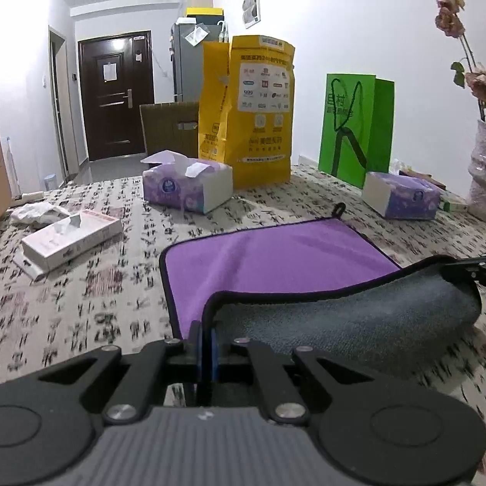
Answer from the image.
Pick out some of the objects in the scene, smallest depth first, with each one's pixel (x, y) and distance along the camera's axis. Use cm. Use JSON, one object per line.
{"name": "white tissue box", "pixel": [43, 250], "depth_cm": 33.3}
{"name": "purple tissue pack", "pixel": [392, 196], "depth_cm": 41.2}
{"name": "purple tissue pack", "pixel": [183, 183], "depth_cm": 44.4}
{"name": "yellow paper bag", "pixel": [247, 102], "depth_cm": 45.5}
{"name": "green gift bag", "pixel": [356, 139], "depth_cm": 55.6}
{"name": "brown chair", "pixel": [173, 127], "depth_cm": 113.5}
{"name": "gray refrigerator", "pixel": [187, 59], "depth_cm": 248.4}

